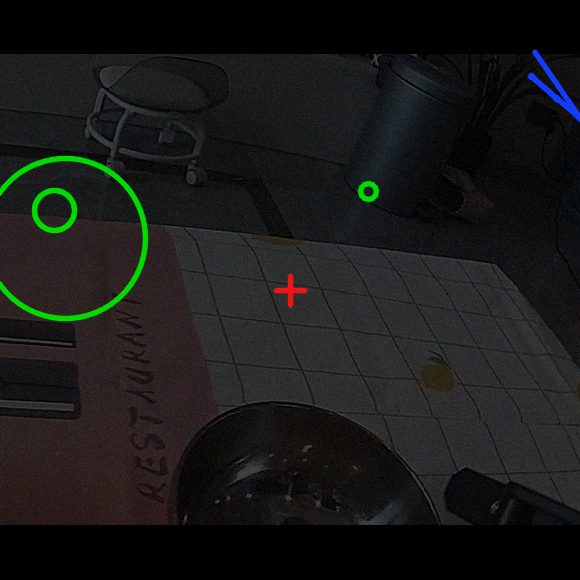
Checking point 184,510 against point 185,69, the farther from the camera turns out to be point 185,69.
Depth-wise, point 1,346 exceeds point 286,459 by 5.8 cm.
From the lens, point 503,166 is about 234.3 cm away.
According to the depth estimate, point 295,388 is 41.0 cm from the camera.
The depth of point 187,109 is 135.4 cm.
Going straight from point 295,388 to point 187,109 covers 107.0 cm.
